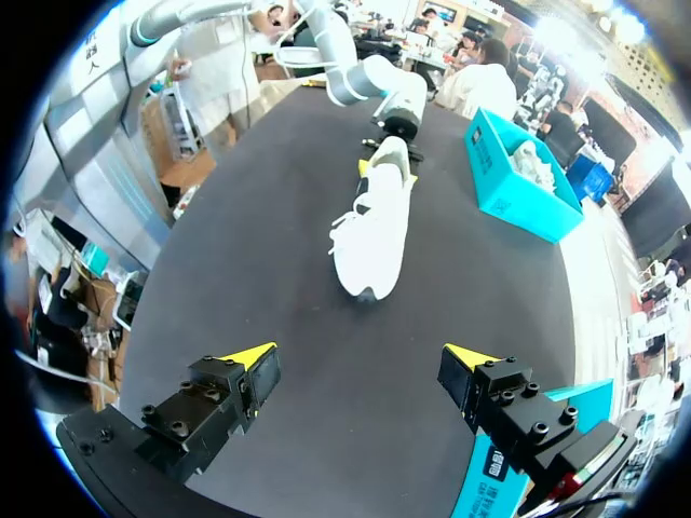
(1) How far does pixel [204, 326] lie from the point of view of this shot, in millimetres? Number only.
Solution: 287
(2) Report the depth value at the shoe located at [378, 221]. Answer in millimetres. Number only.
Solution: 312
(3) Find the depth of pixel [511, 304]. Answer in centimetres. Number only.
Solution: 38.1
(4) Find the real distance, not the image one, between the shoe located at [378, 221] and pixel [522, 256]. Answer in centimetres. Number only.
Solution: 38.3
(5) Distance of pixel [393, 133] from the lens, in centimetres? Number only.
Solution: 41.0
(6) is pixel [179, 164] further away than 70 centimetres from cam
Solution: Yes.
